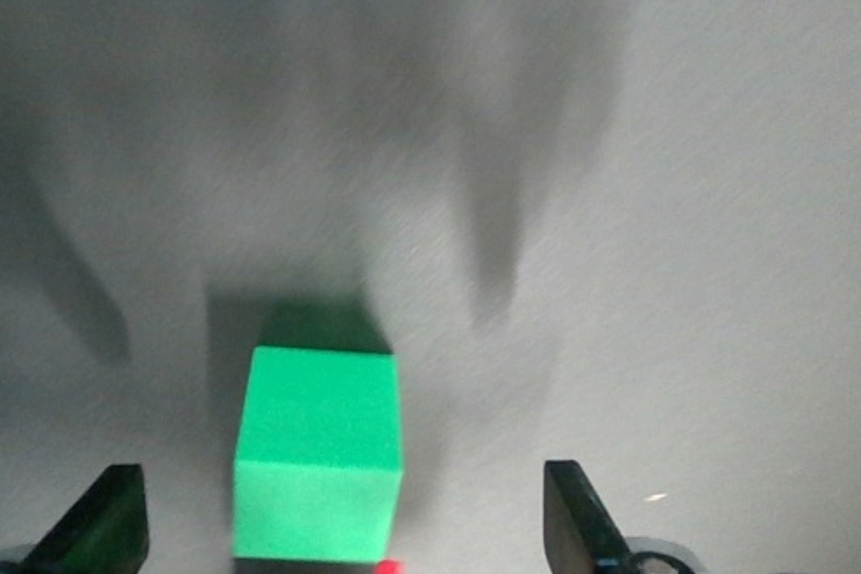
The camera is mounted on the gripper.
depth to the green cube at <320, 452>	13.9 cm
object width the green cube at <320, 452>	3.4 cm
